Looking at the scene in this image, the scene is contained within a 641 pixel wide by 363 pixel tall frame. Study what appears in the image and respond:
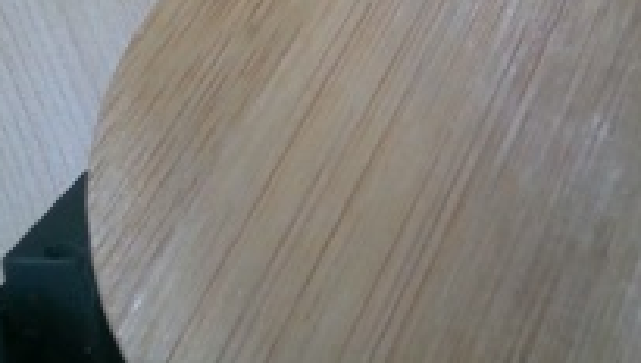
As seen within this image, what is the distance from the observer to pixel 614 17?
2.48 inches

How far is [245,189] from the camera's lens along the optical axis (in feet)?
0.203

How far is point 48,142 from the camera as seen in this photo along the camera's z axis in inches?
6.27

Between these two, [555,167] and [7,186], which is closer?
[555,167]

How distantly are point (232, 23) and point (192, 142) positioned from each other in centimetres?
1.3

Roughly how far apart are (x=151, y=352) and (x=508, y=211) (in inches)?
1.28

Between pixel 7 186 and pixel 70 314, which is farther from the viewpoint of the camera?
pixel 7 186

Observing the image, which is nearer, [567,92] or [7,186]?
[567,92]

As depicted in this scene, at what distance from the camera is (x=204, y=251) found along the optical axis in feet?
0.199

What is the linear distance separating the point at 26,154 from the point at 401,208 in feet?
0.406

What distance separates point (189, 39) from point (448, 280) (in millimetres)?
34

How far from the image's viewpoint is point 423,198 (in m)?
0.060

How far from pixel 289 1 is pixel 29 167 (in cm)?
11.2

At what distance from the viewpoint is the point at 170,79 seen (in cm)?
6.5

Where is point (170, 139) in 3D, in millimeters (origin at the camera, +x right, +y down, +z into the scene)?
(-14, -4, 64)

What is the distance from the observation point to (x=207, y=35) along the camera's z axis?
0.066 meters

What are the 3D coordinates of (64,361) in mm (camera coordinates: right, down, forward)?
(-27, 19, 76)

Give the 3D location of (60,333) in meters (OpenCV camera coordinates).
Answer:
(-0.027, 0.016, 0.075)

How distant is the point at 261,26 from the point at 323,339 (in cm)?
3.0

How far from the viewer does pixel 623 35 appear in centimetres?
6.2

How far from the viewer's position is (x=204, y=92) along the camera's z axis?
0.065 m
